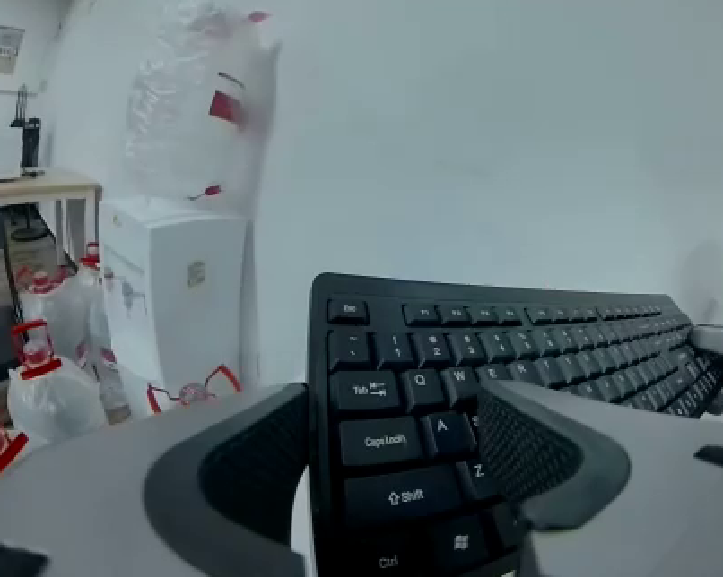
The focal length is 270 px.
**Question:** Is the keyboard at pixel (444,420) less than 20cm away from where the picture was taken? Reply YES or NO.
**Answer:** YES

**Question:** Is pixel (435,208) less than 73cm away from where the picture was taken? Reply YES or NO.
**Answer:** YES

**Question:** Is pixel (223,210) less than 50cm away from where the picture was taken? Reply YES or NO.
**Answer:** NO

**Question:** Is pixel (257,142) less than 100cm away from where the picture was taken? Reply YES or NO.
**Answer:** YES

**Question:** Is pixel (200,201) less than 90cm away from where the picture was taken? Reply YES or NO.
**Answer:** YES

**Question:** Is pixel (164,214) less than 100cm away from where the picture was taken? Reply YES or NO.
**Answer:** YES

